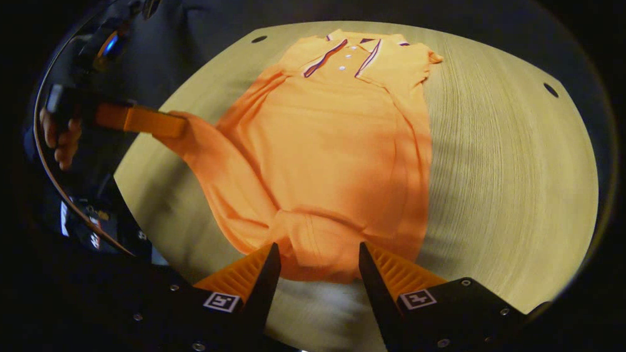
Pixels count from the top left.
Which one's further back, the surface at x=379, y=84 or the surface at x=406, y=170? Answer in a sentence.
Between the surface at x=379, y=84 and the surface at x=406, y=170, the greater distance from the camera belongs to the surface at x=379, y=84.
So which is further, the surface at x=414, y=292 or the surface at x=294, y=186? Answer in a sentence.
Of the surface at x=414, y=292 and the surface at x=294, y=186, the camera is farther from the surface at x=294, y=186.
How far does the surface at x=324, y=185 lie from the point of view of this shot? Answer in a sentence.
The scene depth at the surface at x=324, y=185 is 18.9 cm.
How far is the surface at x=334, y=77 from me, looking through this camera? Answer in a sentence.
The image puts the surface at x=334, y=77 at a depth of 26.5 cm.
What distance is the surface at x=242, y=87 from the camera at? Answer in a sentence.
From where the picture was taken, the surface at x=242, y=87 is about 32.7 cm away.
